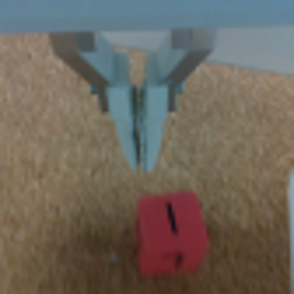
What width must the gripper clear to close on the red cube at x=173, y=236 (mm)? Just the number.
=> 36
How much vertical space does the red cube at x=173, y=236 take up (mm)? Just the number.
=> 37
